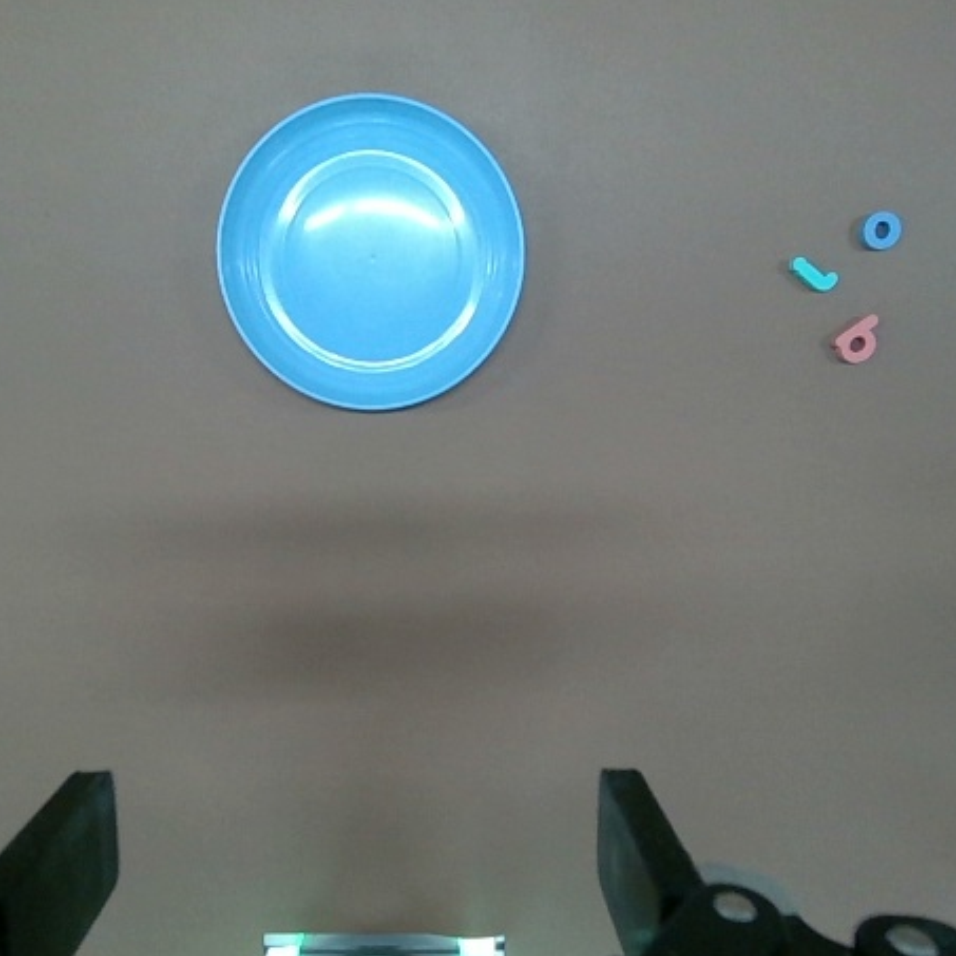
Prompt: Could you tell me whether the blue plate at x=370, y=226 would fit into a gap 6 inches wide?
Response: no

